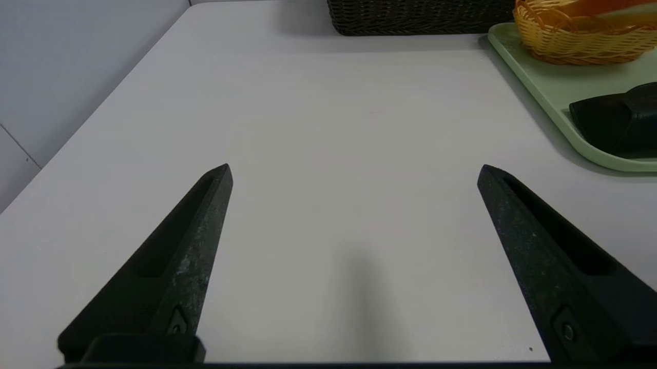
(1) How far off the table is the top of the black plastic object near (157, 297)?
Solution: 11.8 centimeters
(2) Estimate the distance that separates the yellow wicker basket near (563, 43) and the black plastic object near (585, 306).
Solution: 36.3 centimeters
